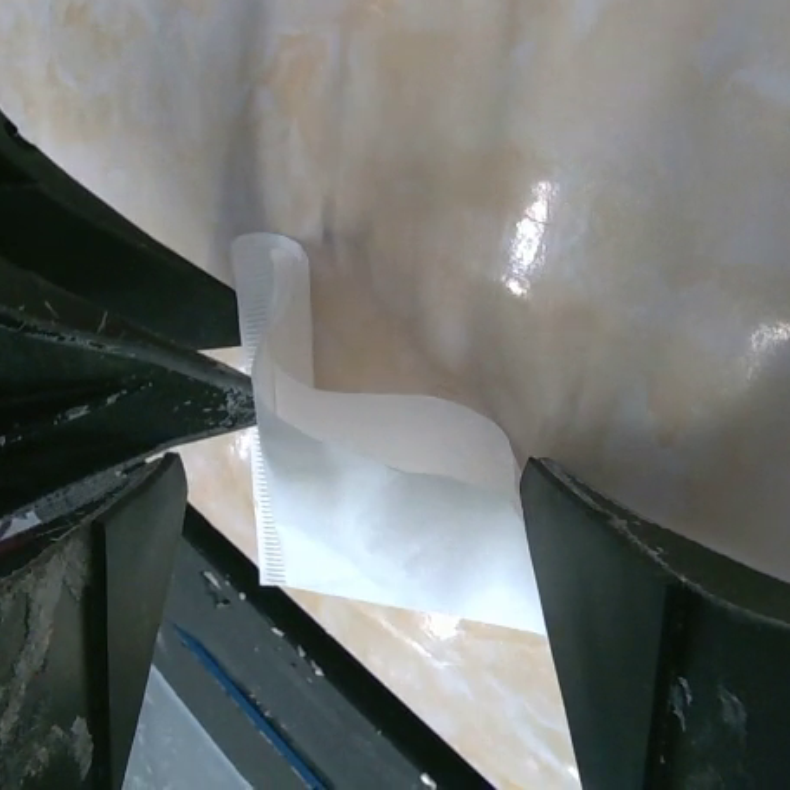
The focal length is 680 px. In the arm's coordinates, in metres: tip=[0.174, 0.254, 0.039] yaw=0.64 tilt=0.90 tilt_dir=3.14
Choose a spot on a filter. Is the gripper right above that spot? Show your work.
Filter: pixel (388, 505)
Going straight down, the gripper lands at: (429, 435)
Gap right in the image ≈ -0.008 m
Gap up in the image ≈ -0.021 m
Image right, in the arm's axes = (cos(yaw), sin(yaw)) = (cos(0.64), sin(0.64)) = (0.802, 0.597)
Image up, in the arm's axes = (-sin(yaw), cos(yaw)) = (-0.597, 0.802)
Move = gap right × image right + gap up × image up = -0.008 × (0.802, 0.597) + (-0.021) × (-0.597, 0.802) = (0.006, -0.022) m
New position = tip + move = (0.174, 0.254) + (0.006, -0.022) = (0.180, 0.232) m
Length of the move = √(0.006² + (-0.022)²) = 0.023 m
Lined up (within 0.02 m)? 0.023 ≥ 0.02, so no
